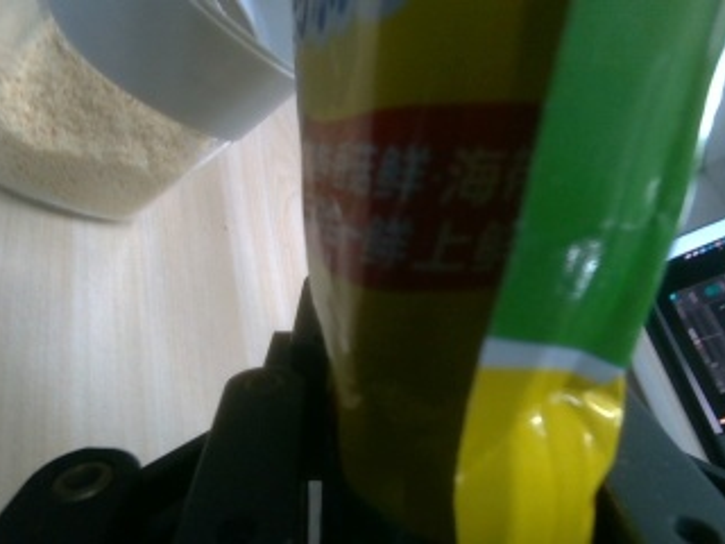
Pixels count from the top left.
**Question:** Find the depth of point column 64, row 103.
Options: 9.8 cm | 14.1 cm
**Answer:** 14.1 cm

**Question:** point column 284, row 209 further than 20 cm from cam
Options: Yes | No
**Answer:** Yes

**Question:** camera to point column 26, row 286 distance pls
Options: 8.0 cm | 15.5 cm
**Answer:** 15.5 cm

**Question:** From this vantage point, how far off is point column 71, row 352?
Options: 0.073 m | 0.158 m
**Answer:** 0.158 m

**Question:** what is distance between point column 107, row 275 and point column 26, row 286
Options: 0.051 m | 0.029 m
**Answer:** 0.029 m

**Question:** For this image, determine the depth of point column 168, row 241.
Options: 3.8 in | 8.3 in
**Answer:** 8.3 in

